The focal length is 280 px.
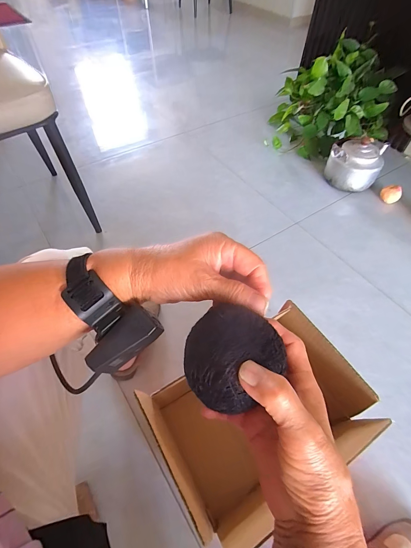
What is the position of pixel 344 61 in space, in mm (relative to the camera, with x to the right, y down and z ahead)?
(606, -923, 1232)

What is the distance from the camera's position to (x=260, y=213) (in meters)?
1.07

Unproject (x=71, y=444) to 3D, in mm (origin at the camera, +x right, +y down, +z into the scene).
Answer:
(-166, 213, 353)

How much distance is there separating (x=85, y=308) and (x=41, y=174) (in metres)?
1.19

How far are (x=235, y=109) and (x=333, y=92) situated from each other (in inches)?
28.35

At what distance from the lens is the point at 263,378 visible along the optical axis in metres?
0.19

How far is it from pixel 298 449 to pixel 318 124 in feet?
4.72

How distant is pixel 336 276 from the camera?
0.94m

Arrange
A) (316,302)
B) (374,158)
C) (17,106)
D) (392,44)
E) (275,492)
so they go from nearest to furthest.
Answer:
(275,492) → (17,106) → (316,302) → (374,158) → (392,44)

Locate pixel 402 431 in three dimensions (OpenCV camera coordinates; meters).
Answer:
(0.467, 0.373, 0.673)

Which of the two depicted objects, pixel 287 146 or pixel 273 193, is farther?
pixel 287 146

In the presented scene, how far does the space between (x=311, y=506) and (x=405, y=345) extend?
81.2 centimetres

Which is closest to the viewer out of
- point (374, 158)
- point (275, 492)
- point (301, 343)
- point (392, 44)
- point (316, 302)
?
point (275, 492)

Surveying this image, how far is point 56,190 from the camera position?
1.24 meters

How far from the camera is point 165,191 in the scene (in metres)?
1.25

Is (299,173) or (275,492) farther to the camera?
(299,173)

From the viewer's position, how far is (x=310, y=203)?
1152 mm

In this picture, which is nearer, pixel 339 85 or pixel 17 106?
pixel 17 106

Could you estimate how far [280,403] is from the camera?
0.596ft

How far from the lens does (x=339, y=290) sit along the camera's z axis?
0.91 metres

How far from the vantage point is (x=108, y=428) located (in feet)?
2.25

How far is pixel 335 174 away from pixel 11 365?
49.77 inches

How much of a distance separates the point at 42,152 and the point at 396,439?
1.42 meters
